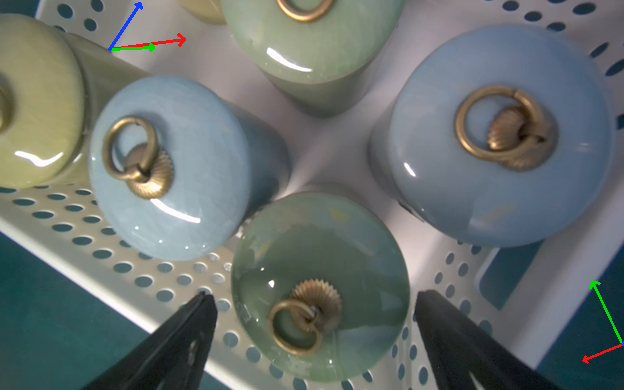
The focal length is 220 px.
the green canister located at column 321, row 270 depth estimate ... 3 inches.
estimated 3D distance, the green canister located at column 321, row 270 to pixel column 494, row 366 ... 2 inches.
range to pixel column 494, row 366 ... 2 inches.
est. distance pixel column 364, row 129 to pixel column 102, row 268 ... 7 inches.
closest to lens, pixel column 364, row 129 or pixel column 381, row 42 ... Pixel column 381, row 42.
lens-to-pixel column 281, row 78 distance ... 4 inches.
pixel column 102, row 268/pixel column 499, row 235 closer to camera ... Pixel column 499, row 235.
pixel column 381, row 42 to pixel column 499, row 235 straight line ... 3 inches.
